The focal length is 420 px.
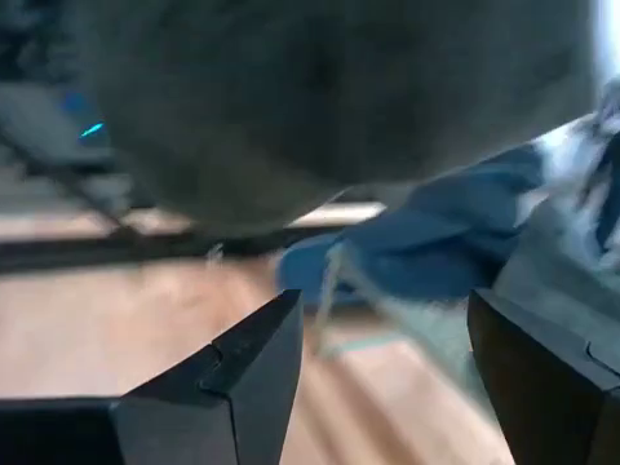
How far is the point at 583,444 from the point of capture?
0.193 feet

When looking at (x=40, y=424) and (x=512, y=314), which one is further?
(x=512, y=314)

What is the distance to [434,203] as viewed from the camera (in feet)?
1.347

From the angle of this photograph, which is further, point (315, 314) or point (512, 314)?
point (315, 314)

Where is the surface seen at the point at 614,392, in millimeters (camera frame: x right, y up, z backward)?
(42, -22, -54)

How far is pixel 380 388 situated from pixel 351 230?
19.7cm

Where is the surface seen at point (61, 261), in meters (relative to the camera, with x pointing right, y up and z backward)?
(-0.348, -0.041, -0.625)

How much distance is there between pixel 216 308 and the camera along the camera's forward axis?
59.6 centimetres

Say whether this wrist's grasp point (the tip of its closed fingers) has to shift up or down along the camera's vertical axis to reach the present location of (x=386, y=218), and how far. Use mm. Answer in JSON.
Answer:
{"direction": "up", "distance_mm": 33}

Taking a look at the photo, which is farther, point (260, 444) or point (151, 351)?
point (151, 351)

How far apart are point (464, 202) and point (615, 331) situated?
0.560 feet

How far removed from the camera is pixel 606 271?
0.929ft

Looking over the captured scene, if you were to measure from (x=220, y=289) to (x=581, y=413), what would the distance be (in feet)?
1.984

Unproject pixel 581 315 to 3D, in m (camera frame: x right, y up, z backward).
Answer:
(0.188, -0.058, -0.271)

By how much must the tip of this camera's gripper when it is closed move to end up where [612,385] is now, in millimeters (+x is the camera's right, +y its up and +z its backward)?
(22, -3, 52)

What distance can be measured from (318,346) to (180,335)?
173mm

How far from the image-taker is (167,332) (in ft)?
1.760

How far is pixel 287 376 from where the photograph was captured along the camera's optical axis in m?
0.088

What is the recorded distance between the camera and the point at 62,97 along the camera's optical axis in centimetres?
123.7

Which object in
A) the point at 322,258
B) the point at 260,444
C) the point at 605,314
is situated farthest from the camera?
the point at 322,258

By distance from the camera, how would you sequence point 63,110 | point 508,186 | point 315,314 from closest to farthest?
point 508,186, point 315,314, point 63,110

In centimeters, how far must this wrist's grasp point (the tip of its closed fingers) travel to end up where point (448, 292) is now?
30.3

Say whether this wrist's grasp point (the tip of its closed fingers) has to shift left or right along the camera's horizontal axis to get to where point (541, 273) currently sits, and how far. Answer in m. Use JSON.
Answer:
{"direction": "right", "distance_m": 0.153}

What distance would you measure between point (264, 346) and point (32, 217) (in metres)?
0.795

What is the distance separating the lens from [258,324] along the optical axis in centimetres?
8.4

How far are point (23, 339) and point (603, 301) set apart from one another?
0.570m

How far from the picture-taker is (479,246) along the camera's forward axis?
1.244ft
